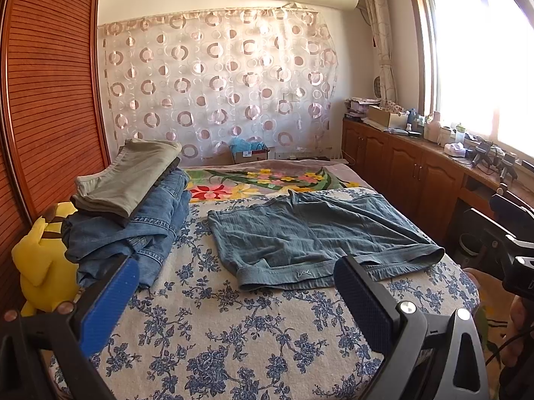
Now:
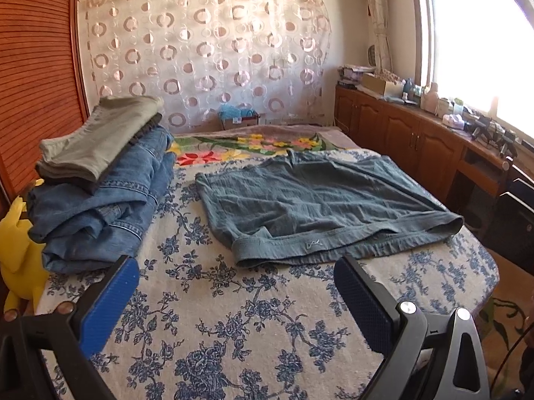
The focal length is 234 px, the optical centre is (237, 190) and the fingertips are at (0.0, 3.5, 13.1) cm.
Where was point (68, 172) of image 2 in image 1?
[102, 207]
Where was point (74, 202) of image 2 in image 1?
[108, 232]
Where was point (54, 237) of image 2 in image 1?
[89, 260]
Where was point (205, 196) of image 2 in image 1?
[216, 232]
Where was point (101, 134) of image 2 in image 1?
[130, 177]
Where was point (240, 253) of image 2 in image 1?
[243, 279]
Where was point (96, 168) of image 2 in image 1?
[128, 207]
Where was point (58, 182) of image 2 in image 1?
[94, 214]
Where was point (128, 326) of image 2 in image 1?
[150, 332]
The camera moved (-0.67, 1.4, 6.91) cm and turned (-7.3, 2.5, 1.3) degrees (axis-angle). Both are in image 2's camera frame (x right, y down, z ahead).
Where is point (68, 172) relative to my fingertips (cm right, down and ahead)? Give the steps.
Same point in image 1: (102, 207)
Lens distortion: too large to triangulate
Depth: about 22.4 cm
Right of the camera: about -20.2 cm
Down from the camera: about -2.1 cm
From the fingertips = (right, down, depth) - fingertips = (-20.2, -2.1, 22.4) - (0.0, 3.5, 13.1) = (-20.2, -5.6, 9.3) cm
Between the fingers? no
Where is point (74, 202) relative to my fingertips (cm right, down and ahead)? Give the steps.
Same point in image 1: (108, 232)
Lens distortion: too large to triangulate
Depth: about 22.0 cm
Right of the camera: about -18.8 cm
Down from the camera: about 1.4 cm
From the fingertips = (right, down, depth) - fingertips = (-18.8, 1.4, 22.0) - (0.0, 3.5, 13.1) = (-18.8, -2.1, 8.9) cm
Between the fingers? no
